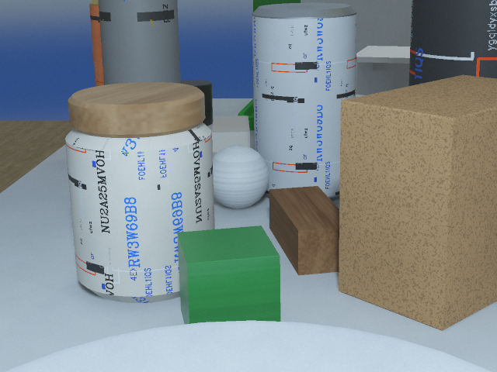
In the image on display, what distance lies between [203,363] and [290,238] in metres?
0.137

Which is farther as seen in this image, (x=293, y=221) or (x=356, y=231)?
(x=293, y=221)

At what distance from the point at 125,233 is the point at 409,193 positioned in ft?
0.416

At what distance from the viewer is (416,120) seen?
337 mm

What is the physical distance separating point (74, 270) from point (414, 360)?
203 mm

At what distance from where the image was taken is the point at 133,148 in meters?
0.358

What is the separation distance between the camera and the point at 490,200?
35.5cm

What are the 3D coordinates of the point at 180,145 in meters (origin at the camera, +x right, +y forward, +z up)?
(-0.030, 0.365, 0.018)

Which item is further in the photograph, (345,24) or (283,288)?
(345,24)

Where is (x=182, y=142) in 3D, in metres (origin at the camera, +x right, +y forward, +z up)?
(-0.029, 0.367, 0.020)

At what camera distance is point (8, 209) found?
0.526 metres

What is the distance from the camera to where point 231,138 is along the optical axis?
65.5cm

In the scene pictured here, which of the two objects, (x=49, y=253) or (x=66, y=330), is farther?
(x=49, y=253)

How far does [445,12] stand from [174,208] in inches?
9.54

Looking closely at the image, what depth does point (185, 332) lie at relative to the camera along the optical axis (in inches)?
12.12

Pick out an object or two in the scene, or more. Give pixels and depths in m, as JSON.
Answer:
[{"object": "block", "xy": [306, 228], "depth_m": 0.409}, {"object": "jar", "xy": [137, 185], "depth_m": 0.362}]

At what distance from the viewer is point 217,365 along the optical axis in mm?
297

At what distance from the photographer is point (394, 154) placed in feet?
1.147
